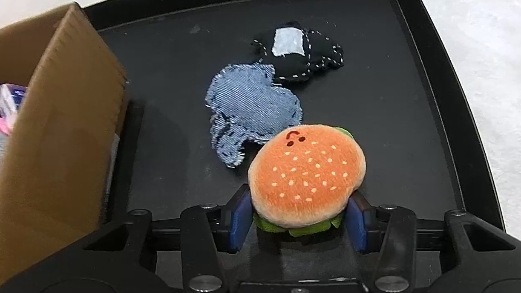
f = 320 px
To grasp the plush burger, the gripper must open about 4.8 cm.
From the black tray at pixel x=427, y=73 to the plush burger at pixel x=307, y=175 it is 14.5 cm.
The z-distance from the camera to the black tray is 21.9 cm.
